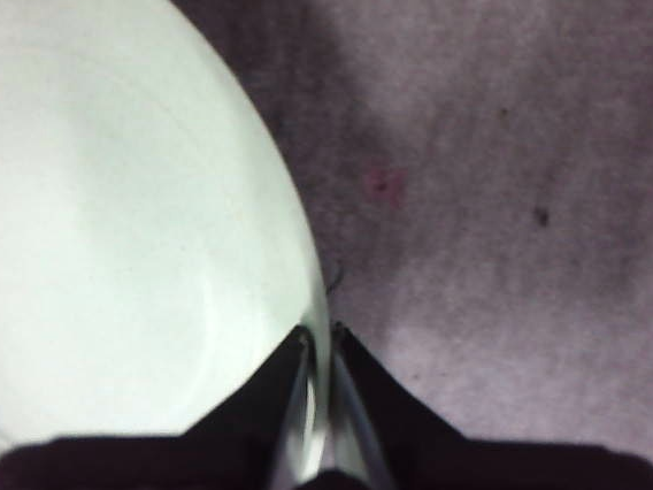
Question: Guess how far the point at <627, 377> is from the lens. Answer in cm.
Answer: Depth: 12.7 centimetres.

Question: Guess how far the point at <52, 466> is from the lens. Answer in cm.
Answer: Depth: 5.4 centimetres.

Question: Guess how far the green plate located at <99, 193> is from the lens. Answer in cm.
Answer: Depth: 14.9 centimetres.

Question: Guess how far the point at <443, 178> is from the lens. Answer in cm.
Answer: Depth: 12.5 centimetres.

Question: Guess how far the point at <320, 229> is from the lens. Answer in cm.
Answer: Depth: 13.8 centimetres.

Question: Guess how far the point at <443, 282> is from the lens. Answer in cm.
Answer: Depth: 13.3 centimetres.

